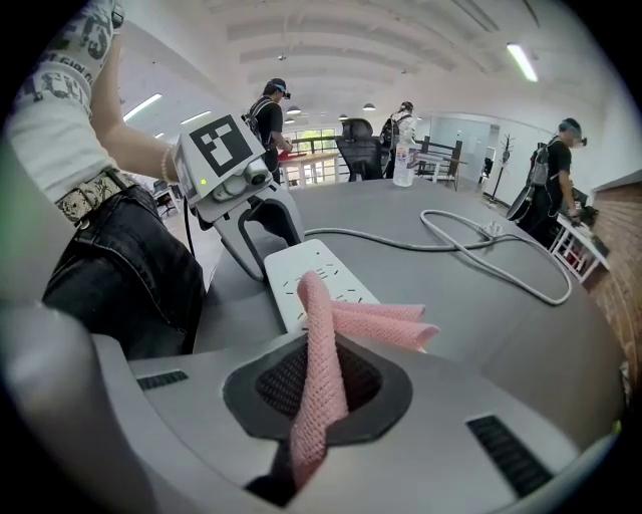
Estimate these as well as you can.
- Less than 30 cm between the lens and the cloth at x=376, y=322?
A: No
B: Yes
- B
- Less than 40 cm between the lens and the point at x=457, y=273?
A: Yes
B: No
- A
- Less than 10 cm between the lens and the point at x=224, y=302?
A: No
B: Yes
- A
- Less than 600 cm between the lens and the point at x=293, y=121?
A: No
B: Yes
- B
